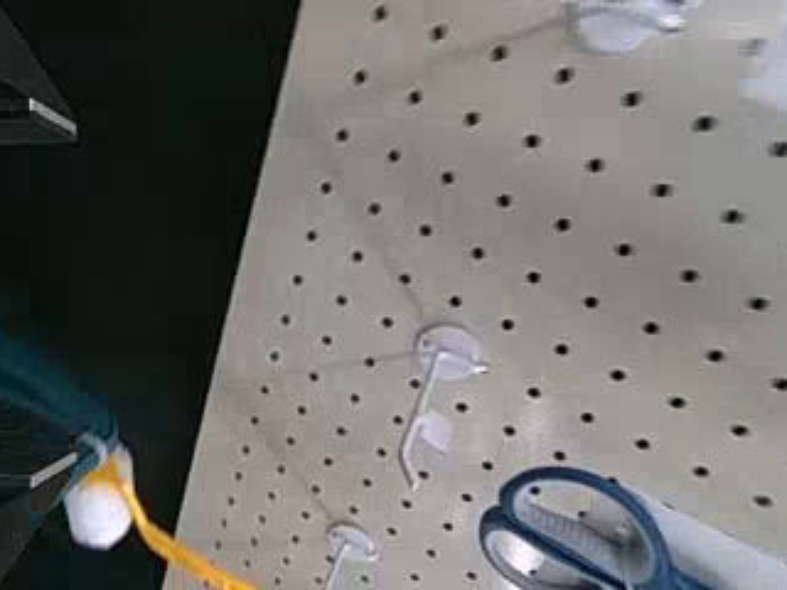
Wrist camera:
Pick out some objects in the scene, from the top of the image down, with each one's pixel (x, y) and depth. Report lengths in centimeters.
1. white pegboard hook: [451, 352], 28.7 cm
2. white ball: [97, 512], 34.2 cm
3. yellow strap: [156, 539], 32.9 cm
4. white pegboard hook: [350, 544], 37.2 cm
5. blue scissors: [591, 559], 20.0 cm

